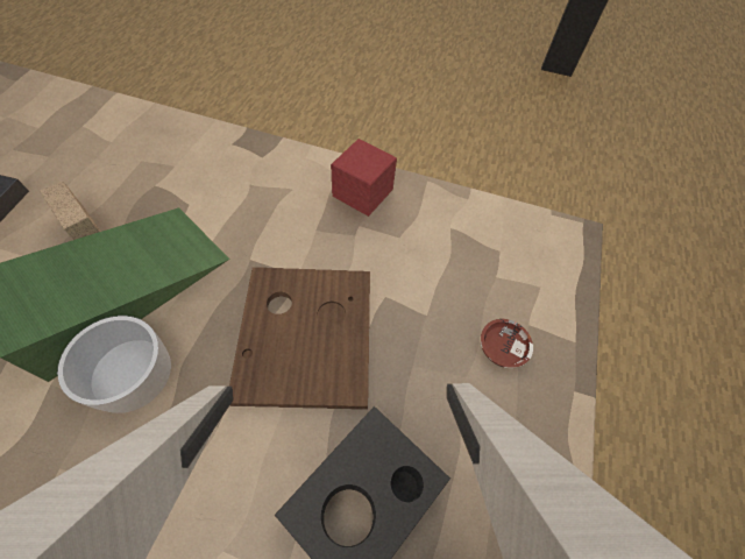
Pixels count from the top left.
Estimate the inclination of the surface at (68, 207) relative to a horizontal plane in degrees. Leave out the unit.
0
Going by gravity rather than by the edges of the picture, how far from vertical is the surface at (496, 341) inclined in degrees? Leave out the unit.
90
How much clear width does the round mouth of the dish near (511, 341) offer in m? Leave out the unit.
0.046
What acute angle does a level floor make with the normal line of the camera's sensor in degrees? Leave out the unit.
58
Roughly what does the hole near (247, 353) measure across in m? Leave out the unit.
0.010
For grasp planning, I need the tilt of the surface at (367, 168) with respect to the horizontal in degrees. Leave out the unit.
0
